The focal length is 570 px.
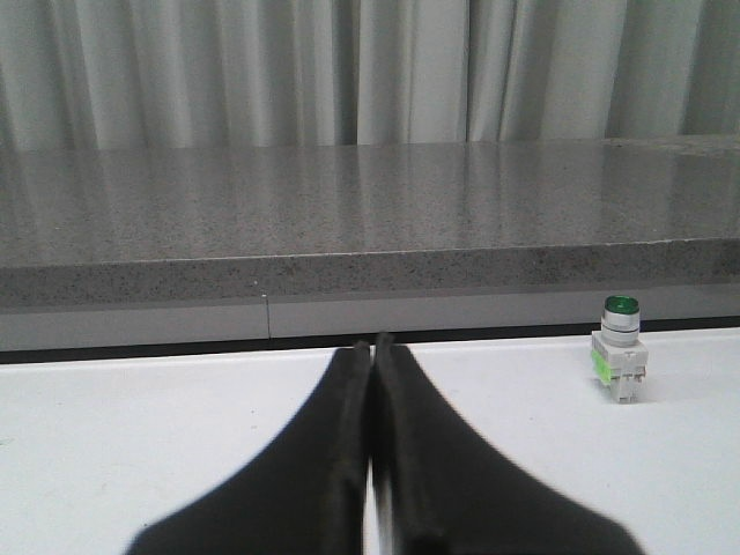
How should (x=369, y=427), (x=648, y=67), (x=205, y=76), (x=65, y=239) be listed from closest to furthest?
(x=369, y=427) < (x=65, y=239) < (x=205, y=76) < (x=648, y=67)

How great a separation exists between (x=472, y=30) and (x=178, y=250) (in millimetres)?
758

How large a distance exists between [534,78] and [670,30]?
280mm

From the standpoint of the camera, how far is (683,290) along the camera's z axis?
54.0 cm

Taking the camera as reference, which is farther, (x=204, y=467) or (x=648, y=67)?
(x=648, y=67)

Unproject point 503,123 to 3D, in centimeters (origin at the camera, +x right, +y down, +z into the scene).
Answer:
(26.0, -25.2, 111.4)

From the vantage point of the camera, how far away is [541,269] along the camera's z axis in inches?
20.64

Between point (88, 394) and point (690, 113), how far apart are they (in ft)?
3.910

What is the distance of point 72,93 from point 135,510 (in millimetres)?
952

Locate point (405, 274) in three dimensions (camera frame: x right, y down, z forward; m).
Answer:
(0.031, 0.021, 0.520)

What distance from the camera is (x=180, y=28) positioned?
1.003 m

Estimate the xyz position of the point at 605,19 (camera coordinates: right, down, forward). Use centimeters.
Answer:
(44.0, -43.7, 107.4)

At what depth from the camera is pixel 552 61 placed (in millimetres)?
1122

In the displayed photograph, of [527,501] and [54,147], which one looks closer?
[527,501]

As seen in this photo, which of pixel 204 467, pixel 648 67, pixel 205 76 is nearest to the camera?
pixel 204 467

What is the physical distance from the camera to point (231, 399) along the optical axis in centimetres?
46.7

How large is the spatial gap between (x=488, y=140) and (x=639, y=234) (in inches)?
23.58

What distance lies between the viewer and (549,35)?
1.103 m

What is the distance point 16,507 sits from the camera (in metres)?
0.363

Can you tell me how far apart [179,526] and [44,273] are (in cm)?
51.4

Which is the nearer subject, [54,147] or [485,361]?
[485,361]

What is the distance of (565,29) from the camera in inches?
43.14

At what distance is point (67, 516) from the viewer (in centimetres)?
35.5
